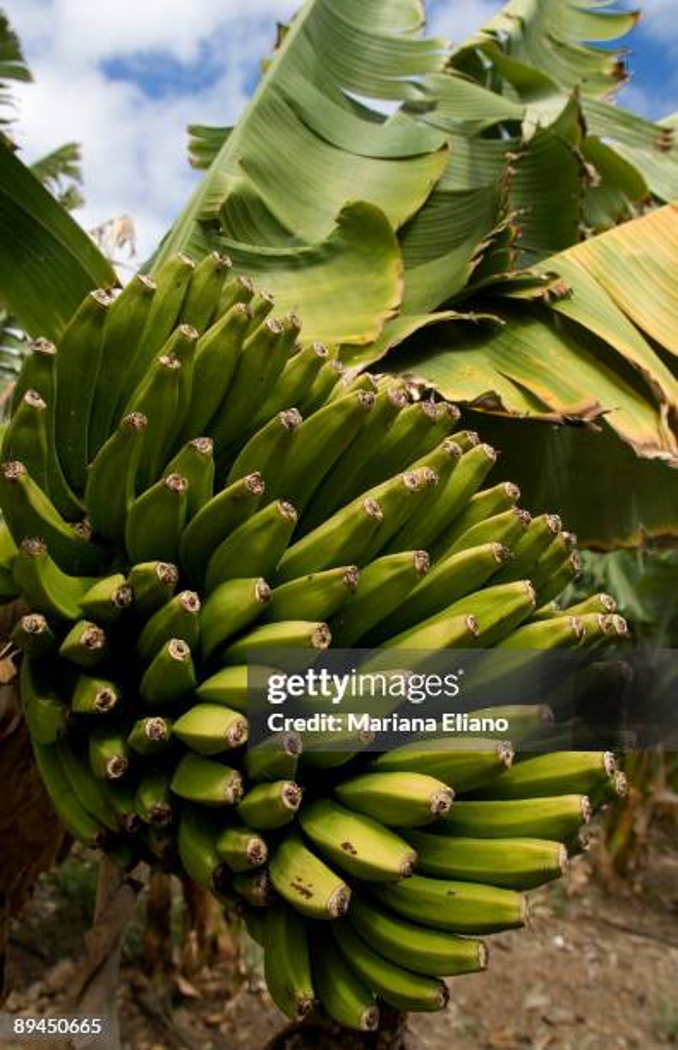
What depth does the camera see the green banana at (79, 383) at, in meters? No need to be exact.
1.00 meters.

